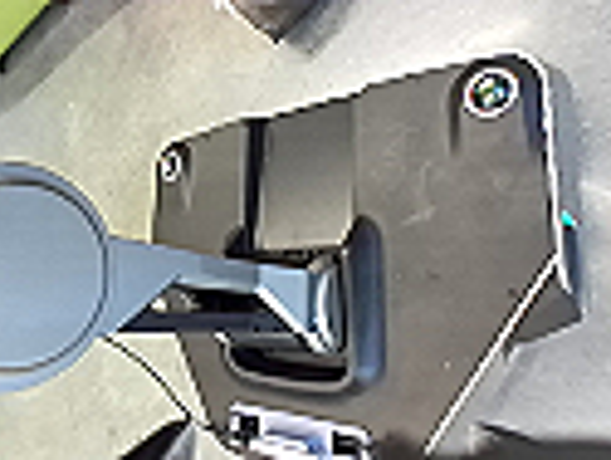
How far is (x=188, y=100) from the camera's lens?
1140mm

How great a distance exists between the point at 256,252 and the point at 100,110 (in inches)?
36.94

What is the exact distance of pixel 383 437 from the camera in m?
0.535

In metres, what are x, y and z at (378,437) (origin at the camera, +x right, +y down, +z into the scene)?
(0.087, 0.250, 0.537)

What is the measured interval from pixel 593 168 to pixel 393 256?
388mm

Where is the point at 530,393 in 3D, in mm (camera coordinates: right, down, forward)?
(368, 270, 755)

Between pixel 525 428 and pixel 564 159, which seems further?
pixel 525 428

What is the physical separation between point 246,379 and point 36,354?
1.380 ft

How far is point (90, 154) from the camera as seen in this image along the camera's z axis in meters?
1.368

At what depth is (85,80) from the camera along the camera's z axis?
137.3 cm

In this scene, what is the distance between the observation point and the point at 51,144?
4.886ft

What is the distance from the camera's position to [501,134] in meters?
0.516

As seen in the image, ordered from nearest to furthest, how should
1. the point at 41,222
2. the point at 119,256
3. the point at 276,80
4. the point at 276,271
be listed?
1. the point at 41,222
2. the point at 119,256
3. the point at 276,271
4. the point at 276,80

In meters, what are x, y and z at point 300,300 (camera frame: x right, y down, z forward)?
(-0.006, 0.081, 0.504)

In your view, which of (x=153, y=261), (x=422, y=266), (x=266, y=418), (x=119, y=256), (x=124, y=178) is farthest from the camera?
(x=124, y=178)

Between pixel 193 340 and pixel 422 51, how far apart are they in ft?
2.176

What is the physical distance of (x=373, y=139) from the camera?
597mm

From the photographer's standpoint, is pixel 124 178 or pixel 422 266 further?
pixel 124 178

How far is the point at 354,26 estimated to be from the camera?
89.9cm

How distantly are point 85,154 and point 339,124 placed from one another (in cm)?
103.6

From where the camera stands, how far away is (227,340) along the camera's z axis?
0.656 meters

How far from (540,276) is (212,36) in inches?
37.21

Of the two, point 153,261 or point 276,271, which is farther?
point 276,271
